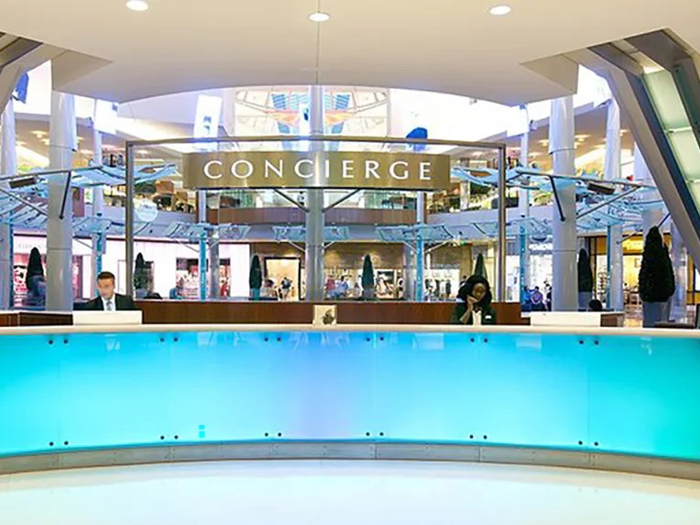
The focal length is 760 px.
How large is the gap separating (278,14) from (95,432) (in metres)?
3.84

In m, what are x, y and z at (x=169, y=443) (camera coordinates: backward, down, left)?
(-5.82, 1.39, 1.39)

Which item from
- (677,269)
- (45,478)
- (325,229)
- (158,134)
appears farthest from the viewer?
(158,134)

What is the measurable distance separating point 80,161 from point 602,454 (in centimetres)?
2529

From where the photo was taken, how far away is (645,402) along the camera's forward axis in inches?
226

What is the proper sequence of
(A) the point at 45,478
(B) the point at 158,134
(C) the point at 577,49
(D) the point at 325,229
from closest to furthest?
(A) the point at 45,478, (C) the point at 577,49, (D) the point at 325,229, (B) the point at 158,134

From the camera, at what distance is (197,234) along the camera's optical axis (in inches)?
511

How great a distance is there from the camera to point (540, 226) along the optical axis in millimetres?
20748

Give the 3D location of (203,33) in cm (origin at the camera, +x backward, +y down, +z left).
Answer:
(-722, -217, 139)

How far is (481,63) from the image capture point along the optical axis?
8235 mm

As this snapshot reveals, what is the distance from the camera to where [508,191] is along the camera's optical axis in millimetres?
26575

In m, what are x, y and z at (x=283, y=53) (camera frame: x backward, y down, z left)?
(-8.03, -2.20, 0.70)

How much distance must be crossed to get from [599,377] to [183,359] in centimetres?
315

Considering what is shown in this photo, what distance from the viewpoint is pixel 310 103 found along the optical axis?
1824 centimetres

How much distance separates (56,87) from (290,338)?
5057 millimetres

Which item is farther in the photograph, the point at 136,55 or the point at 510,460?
the point at 136,55

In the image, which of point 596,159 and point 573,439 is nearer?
point 573,439

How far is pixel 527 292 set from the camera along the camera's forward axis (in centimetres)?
1847

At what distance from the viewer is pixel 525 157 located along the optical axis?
2669cm

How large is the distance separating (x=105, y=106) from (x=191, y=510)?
86.1 ft

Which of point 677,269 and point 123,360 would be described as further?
point 677,269

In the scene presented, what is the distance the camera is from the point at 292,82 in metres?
9.35

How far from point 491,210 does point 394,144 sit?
1033cm
